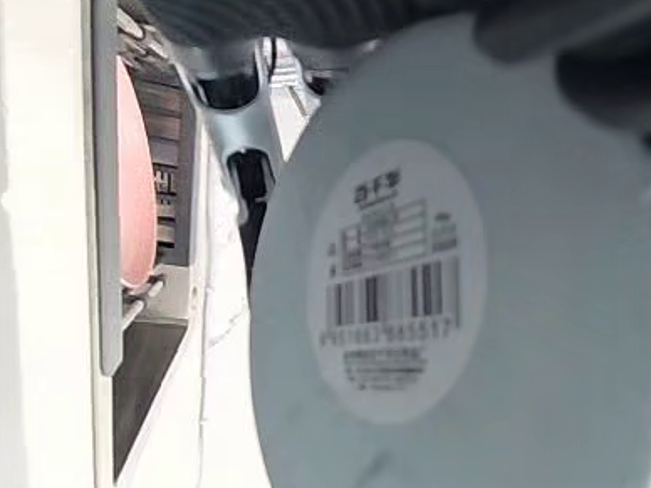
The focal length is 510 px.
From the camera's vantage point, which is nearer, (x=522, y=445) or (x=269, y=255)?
(x=522, y=445)

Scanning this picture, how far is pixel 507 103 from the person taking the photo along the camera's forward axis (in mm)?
57

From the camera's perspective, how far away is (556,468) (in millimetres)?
58

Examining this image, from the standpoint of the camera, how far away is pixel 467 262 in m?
0.060

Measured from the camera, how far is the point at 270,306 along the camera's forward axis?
104 mm

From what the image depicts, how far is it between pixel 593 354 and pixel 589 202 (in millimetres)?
19

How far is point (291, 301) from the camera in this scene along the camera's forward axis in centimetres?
9.2

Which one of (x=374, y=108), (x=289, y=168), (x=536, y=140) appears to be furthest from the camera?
(x=289, y=168)

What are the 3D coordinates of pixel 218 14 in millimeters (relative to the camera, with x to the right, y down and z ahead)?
(-16, -36, 84)

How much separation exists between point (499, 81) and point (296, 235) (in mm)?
44

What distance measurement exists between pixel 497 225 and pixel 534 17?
0.027 metres

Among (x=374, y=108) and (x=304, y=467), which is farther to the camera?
(x=304, y=467)

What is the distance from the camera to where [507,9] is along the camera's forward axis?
63 millimetres

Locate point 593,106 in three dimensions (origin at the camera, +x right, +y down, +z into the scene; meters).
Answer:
(0.033, -0.017, 0.059)

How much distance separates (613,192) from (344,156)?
39mm

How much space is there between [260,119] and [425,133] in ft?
0.267

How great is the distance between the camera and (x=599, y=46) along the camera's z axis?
0.187ft

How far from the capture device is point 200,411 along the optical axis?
85.6 cm

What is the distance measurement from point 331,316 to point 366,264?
0.037ft

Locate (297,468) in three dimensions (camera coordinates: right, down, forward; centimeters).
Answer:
(-0.5, 4.2, 9.8)

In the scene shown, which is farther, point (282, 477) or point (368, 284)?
point (282, 477)

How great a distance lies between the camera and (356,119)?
7.8 centimetres

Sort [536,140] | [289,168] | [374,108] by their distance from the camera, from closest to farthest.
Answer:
[536,140], [374,108], [289,168]
